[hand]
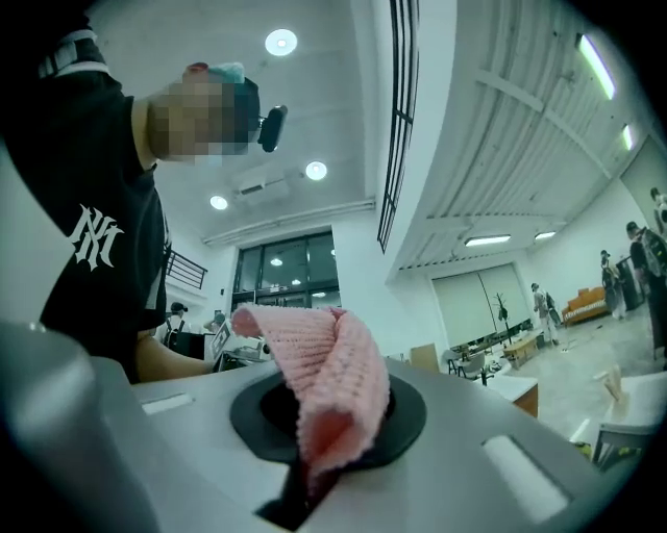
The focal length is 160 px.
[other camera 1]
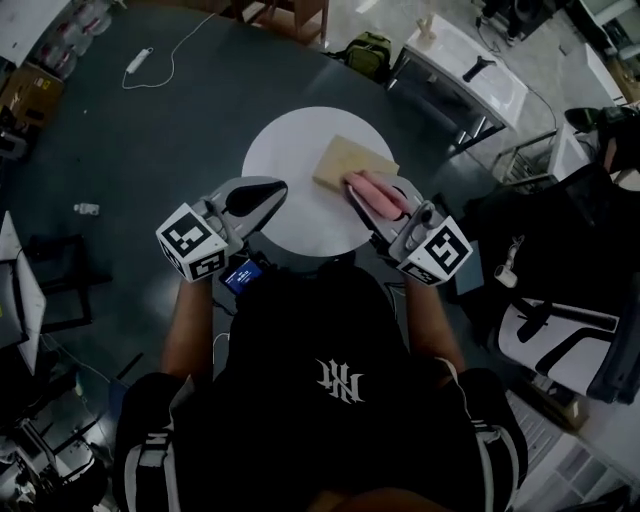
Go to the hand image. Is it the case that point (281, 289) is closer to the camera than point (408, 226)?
No.
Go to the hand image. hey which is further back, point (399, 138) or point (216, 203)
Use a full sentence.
Between point (399, 138) and point (216, 203), the object deeper in the scene is point (216, 203).
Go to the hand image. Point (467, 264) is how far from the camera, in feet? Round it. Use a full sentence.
The depth of point (467, 264) is 12 feet.
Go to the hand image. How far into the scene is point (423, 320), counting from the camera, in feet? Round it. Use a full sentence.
Looking through the camera, point (423, 320) is about 11 feet away.
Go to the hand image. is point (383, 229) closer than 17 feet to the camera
Yes.
